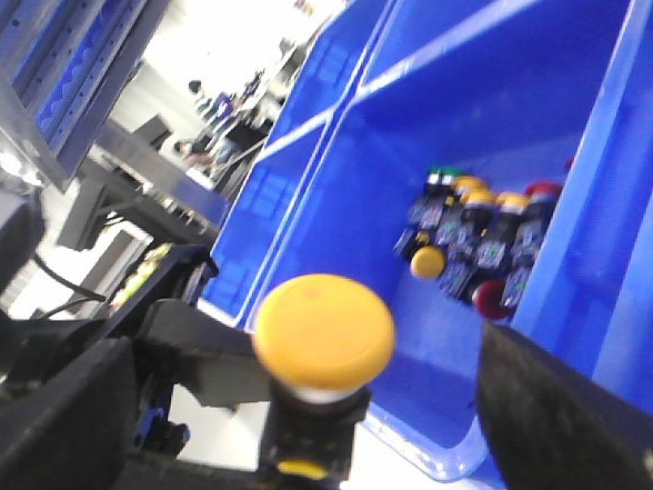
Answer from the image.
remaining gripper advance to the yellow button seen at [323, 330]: 1.1 in
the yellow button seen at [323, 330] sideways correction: 0.2 in to the right
